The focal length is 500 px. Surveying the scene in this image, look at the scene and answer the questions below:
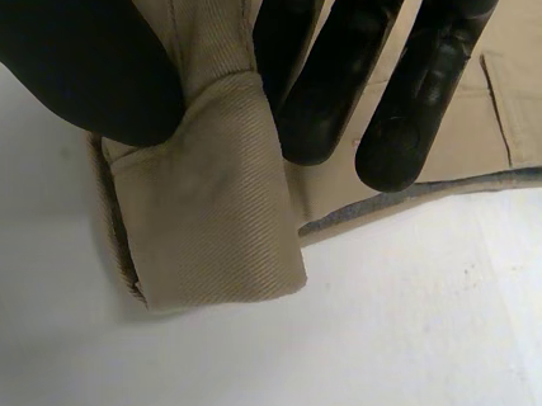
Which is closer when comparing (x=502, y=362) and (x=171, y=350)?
(x=171, y=350)

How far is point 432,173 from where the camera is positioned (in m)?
0.229

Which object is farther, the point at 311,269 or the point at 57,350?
the point at 311,269

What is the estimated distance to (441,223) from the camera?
0.224 metres

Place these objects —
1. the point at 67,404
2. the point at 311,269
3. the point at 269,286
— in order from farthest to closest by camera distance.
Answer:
the point at 311,269, the point at 67,404, the point at 269,286

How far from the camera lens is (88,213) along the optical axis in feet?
0.449

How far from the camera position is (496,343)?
228 millimetres

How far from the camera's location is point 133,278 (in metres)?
0.140

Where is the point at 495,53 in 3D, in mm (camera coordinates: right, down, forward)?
(126, -84, 285)

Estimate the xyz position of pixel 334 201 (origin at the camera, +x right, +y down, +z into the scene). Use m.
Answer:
(0.023, -0.001, 0.185)

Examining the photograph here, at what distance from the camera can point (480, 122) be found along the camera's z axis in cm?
26.1

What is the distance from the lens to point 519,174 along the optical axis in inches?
10.66

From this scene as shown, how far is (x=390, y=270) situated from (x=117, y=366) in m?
0.110

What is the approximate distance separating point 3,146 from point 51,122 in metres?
0.015

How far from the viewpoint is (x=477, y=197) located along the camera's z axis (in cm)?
24.6

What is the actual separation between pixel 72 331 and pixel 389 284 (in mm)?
118

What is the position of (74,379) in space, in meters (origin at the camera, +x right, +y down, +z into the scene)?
(-0.051, 0.046, 0.128)

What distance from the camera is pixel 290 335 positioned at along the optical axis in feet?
0.545

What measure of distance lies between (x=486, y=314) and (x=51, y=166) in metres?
0.190

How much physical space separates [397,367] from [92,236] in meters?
0.121

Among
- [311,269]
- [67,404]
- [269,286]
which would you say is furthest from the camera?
[311,269]

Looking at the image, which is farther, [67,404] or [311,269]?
[311,269]

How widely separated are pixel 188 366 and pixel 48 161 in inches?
2.76
